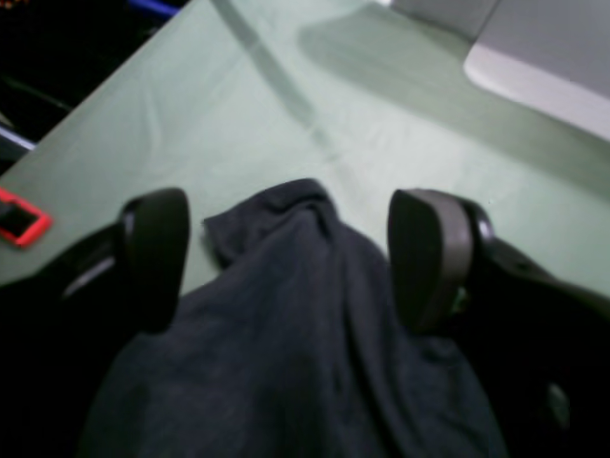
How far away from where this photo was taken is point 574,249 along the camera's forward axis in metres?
0.297

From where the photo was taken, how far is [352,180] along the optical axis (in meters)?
0.310

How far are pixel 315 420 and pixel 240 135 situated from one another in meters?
0.243

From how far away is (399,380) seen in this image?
0.232 meters

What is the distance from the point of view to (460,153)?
33.6cm

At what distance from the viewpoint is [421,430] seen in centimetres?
21.8

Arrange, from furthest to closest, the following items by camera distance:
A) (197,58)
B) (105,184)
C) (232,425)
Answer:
(197,58) > (105,184) > (232,425)

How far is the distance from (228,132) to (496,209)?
0.251m

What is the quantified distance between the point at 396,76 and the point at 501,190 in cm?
16.4

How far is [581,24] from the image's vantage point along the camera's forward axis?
338 mm

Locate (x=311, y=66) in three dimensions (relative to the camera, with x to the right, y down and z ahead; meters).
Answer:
(0.006, -0.176, 0.377)

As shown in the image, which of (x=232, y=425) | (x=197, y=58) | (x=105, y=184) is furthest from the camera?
(x=197, y=58)

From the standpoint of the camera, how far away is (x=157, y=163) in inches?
11.83

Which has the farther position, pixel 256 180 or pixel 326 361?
pixel 256 180

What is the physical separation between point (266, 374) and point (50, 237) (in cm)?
19.6

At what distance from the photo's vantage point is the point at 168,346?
0.756ft

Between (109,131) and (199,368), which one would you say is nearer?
(199,368)

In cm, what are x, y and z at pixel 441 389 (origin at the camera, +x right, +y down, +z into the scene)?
(9.0, 10.6, 23.0)

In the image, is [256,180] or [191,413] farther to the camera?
[256,180]

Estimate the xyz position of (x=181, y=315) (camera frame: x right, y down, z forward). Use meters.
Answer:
(-0.087, 0.061, 0.240)

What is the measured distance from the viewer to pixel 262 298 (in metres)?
0.250

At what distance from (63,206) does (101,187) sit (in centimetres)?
3.2

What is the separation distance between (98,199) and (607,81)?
0.505m
